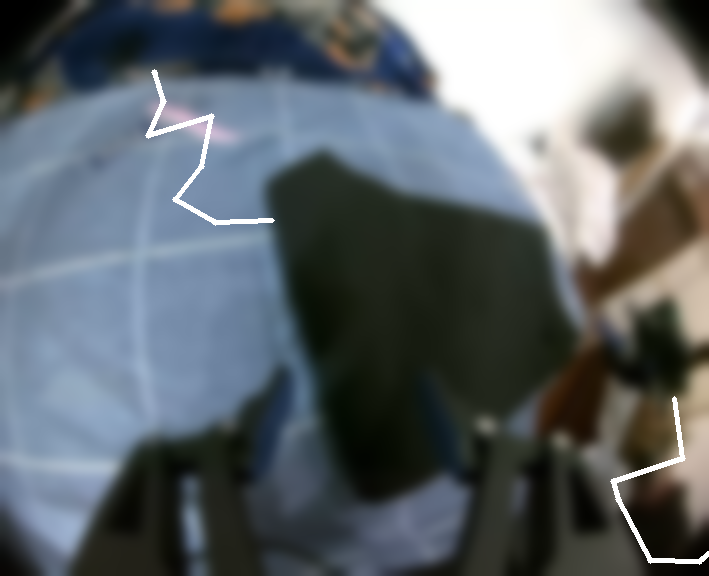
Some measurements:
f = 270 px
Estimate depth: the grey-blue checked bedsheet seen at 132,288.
12.6 cm
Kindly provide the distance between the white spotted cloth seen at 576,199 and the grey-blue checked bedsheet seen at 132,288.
120.9 cm
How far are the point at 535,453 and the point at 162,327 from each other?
18.3 cm
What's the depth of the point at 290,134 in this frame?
24.1 cm
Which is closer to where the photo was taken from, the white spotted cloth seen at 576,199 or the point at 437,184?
The point at 437,184
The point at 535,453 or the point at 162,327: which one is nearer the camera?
The point at 535,453
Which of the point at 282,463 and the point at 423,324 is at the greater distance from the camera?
The point at 423,324
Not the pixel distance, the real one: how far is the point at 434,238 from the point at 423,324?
8.0 cm
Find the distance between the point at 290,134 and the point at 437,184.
19.4 cm
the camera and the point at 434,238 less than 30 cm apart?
Yes
